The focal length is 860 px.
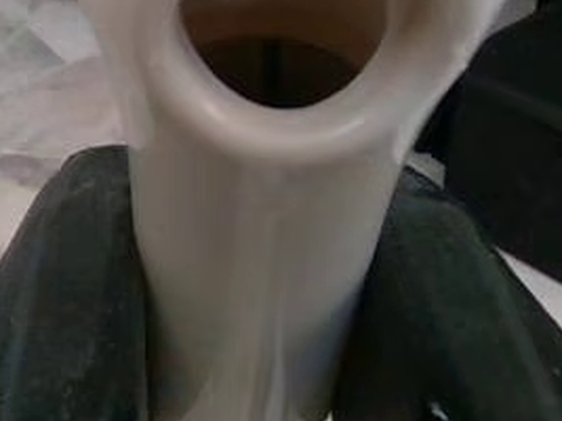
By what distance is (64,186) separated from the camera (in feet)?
0.271

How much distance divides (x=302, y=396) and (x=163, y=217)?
27mm

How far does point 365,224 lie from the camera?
2.74 inches

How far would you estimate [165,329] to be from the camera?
0.077 m

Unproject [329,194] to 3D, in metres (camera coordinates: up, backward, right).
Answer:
(0.001, -0.065, 0.003)

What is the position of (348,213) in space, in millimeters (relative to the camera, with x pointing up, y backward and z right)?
(0, -68, 5)

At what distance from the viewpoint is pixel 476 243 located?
8.1cm

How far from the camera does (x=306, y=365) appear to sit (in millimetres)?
80

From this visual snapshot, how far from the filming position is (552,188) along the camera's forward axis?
1072mm

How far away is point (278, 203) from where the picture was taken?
6.4 centimetres

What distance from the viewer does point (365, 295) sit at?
7.9 centimetres

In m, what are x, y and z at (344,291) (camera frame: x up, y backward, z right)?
(-0.007, -0.075, 0.005)

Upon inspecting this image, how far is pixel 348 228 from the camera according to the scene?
6.9 centimetres
